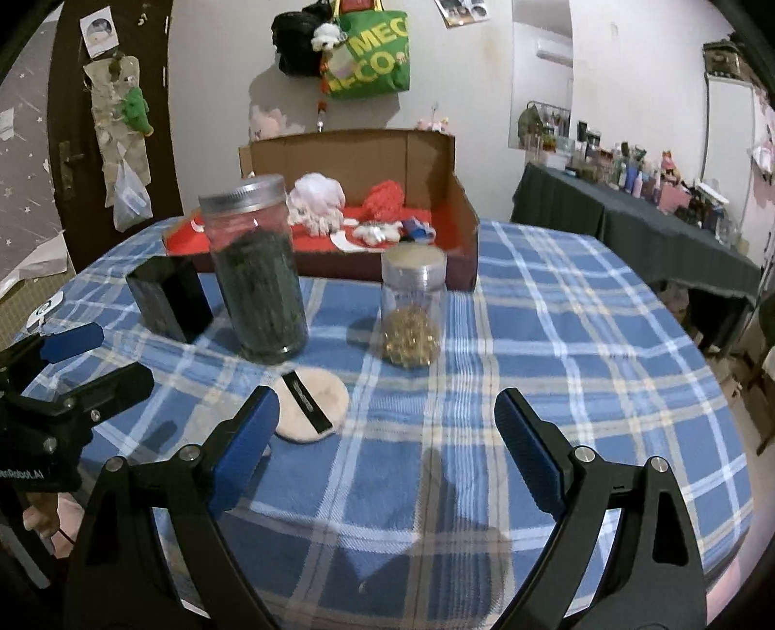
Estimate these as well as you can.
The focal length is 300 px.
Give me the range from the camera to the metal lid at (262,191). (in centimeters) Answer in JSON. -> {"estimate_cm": 14.5}
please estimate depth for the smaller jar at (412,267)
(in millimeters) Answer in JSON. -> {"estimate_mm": 167}
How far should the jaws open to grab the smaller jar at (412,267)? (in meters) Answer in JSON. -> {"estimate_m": 0.041}
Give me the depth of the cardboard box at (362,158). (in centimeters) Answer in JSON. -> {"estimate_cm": 44.7}
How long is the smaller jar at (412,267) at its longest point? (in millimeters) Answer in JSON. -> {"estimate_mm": 84}
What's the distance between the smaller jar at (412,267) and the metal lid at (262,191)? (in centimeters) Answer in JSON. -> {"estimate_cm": 9.5}
